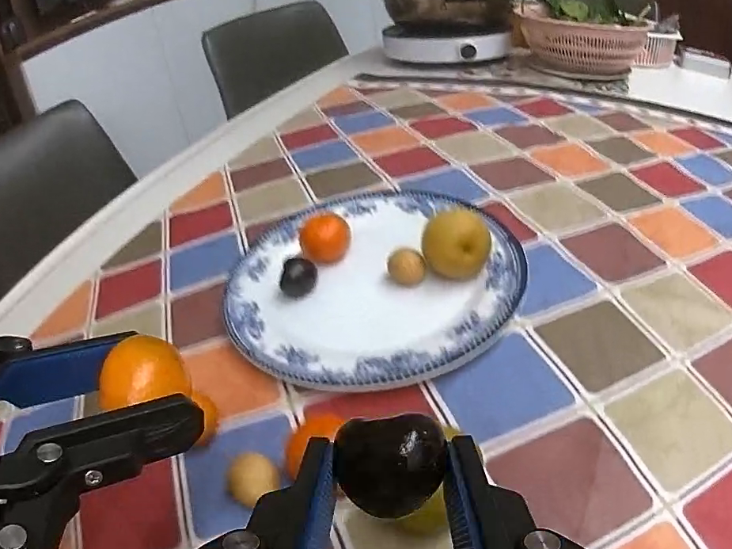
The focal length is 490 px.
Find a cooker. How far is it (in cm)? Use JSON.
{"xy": [446, 48], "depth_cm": 73.7}
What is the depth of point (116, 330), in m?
0.35
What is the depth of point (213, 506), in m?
0.24
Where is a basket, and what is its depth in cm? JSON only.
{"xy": [589, 40], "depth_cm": 61.8}
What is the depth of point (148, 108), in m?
1.04
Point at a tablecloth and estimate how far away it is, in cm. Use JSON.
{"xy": [660, 329], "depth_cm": 29.2}
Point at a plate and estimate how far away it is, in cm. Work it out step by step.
Pixel: (256, 322)
Edges: (223, 315), (529, 266)
Apparent size = √((529 − 223)² + (315 − 266)²) = 310 px
Real size ≈ 21.5 cm
Distance from the camera = focal length × real size ÷ apparent size = 490 × 21.5 ÷ 310 = 34.0 cm
